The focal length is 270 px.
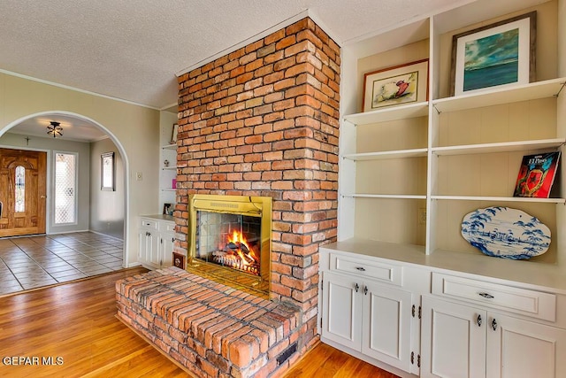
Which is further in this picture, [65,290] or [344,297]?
[65,290]

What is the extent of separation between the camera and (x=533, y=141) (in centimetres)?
157

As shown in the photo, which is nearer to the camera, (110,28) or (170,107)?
(110,28)

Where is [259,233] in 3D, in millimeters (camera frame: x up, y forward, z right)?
(-364, 2229, -193)

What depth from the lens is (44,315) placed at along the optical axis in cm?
249

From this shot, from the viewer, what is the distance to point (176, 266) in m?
2.94

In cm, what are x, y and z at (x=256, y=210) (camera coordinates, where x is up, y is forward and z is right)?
(-17, 221, -22)

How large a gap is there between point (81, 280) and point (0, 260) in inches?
78.5

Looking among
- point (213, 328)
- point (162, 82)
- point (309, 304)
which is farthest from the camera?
point (162, 82)

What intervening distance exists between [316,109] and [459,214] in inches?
53.0

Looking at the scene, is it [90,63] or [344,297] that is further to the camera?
[90,63]

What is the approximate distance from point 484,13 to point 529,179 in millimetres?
1174

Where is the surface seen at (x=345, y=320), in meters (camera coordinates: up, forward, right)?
(-0.96, 1.97, 0.45)

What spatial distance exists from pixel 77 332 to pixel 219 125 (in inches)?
82.9

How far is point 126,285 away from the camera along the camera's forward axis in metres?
2.38

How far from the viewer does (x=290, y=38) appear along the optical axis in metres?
2.03

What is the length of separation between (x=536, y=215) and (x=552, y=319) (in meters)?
0.74

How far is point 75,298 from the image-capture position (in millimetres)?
2852

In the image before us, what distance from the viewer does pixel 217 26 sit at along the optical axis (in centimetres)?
209

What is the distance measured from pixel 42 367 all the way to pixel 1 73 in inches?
118

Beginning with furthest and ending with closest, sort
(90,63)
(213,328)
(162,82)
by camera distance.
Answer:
(162,82) > (90,63) > (213,328)

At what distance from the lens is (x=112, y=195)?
20.4 ft

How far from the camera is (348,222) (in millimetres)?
2453
